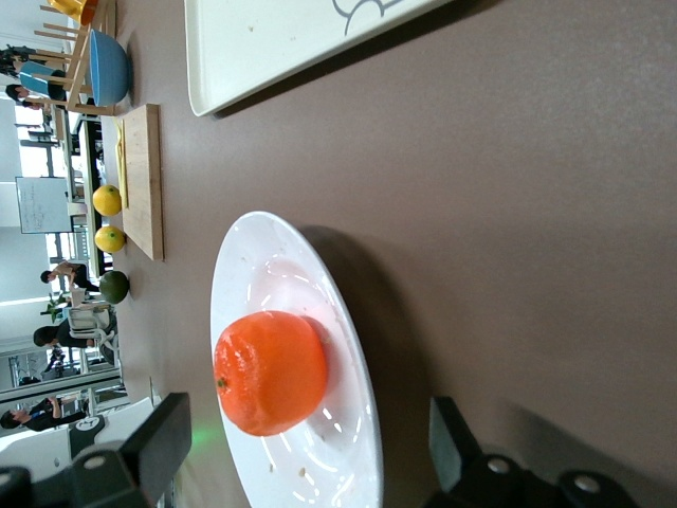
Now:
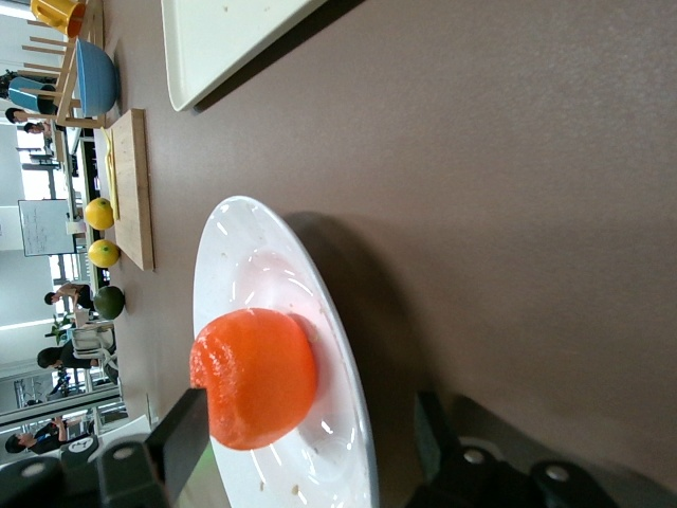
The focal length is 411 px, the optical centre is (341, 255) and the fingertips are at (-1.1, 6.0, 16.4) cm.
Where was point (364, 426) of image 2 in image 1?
[372, 419]
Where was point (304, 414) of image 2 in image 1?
[315, 406]
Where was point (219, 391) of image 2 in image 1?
[243, 384]
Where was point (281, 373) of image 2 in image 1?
[298, 370]
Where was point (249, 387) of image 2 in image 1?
[270, 383]
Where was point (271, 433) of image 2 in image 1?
[286, 422]
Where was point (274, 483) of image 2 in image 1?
[282, 465]
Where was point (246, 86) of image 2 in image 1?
[268, 103]
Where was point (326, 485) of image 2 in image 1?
[331, 468]
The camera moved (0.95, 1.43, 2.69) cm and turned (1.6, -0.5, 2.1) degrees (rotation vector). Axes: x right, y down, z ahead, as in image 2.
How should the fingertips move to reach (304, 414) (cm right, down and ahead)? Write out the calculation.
Same point in image 1: (315, 406)
Lens distortion: small
With the camera's turn undone = (315, 406) rotated by (-1.6, 0.5, -2.1) degrees = (324, 420)
Disparity in x = 324 - 304 = 20 px
Pixels from centre = 324 - 341 = -17 px
Depth = (focal length × move right - pixels from centre × move ahead) / disparity = (411 × 0.95 - (-17) × 2.69) / 20 = (390.45 - (-45.73)) / 20 = 436.18 / 20 = 21.8 cm
Right of the camera = (x - centre x) × depth / focal length = (304 - 341) × 21.8 / 411 = -2.0 cm
Down from the camera = (y - centre y) × depth / focal length = (414 - 255) × 21.8 / 411 = 8.4 cm
Offset = (right, down, depth) - fingertips = (-2.0, 8.4, 21.8) - (-1.1, 6.0, 16.4) = (-0.9, 2.4, 5.4) cm
Between the fingers? no
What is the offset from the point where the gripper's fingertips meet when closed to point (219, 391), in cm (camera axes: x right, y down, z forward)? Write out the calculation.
Same point in image 1: (243, 384)
Lens distortion: small
With the camera's turn undone = (243, 384) rotated by (-1.6, 0.5, -2.1) degrees = (251, 400)
Disparity in x = 251 - 219 = 32 px
Pixels from centre = 251 - 341 = -90 px
Depth = (focal length × move right - pixels from centre × move ahead) / disparity = (411 × 0.95 - (-90) × 2.69) / 32 = (390.45 - (-242.1)) / 32 = 632.55 / 32 = 19.8 cm
Right of the camera = (x - centre x) × depth / focal length = (219 - 341) × 19.8 / 411 = -5.9 cm
Down from the camera = (y - centre y) × depth / focal length = (391 - 255) × 19.8 / 411 = 6.6 cm
Offset = (right, down, depth) - fingertips = (-5.9, 6.6, 19.8) - (-1.1, 6.0, 16.4) = (-4.8, 0.6, 3.4) cm
Between the fingers? no
